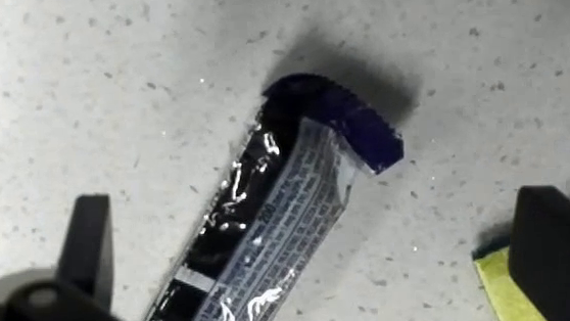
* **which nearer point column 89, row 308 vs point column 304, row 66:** point column 89, row 308
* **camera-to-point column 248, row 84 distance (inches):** 9.2
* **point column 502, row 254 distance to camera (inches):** 10.1
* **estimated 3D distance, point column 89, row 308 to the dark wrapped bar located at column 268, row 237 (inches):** 5.3
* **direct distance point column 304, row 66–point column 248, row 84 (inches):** 0.7
